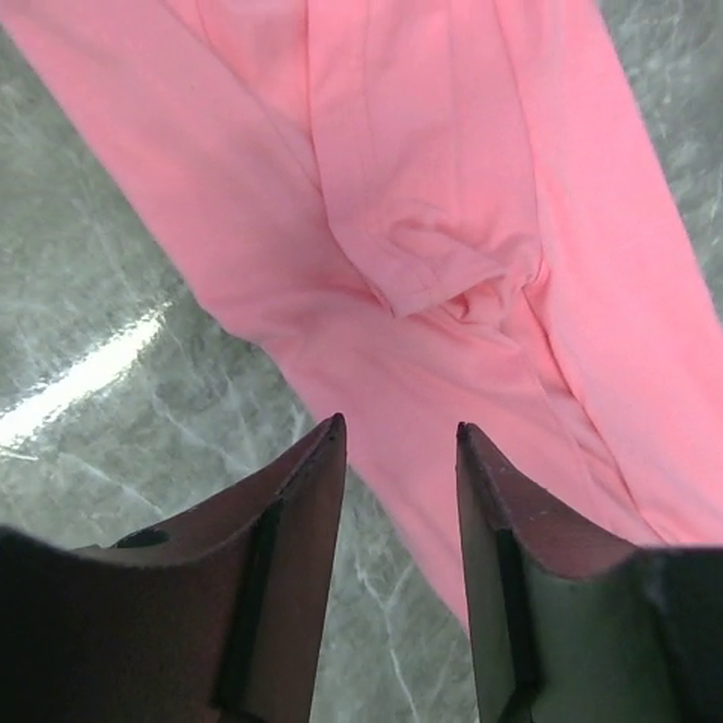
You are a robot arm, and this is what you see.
TCP advance needed to reach the pink cloth at (410, 195) - 14 cm
